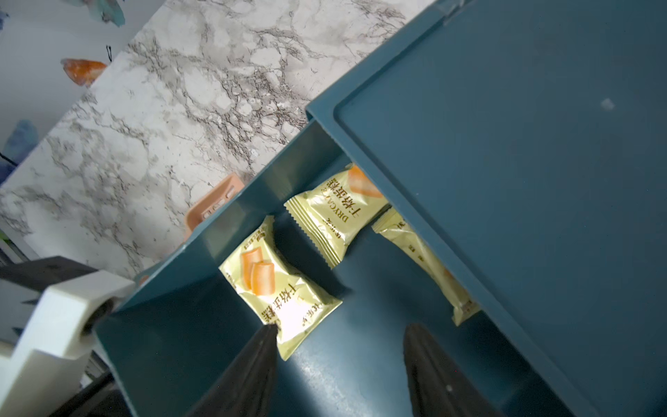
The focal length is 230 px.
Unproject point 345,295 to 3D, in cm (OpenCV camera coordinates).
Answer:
(0.7, 5.7, 16.3)

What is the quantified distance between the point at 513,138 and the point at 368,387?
0.518 ft

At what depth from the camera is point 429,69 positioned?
115 millimetres

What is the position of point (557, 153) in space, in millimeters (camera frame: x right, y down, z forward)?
(96, -22, 100)

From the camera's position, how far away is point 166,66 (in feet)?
1.38

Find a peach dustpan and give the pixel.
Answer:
[212,204]

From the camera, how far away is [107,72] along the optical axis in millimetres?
430

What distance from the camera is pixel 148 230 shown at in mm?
352

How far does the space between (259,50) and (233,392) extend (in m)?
0.47

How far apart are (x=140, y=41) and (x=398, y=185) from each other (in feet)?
1.95

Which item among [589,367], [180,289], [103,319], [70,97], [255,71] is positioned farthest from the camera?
[70,97]

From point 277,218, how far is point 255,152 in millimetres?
223

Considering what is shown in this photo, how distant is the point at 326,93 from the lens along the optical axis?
114 millimetres

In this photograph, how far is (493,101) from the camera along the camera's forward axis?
0.355ft

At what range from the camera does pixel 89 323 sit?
0.11 metres

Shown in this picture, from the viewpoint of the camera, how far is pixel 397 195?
0.10 metres

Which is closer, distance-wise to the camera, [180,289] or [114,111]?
[180,289]

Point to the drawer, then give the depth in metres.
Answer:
[379,307], 0.158 metres

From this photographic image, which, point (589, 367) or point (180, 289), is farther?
point (180, 289)
